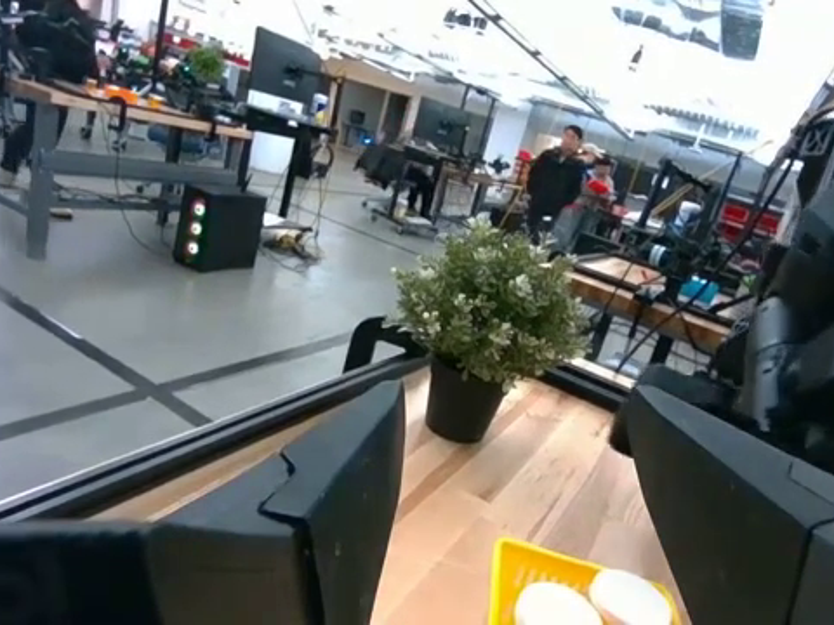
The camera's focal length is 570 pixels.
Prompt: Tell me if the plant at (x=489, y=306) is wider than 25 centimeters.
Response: no

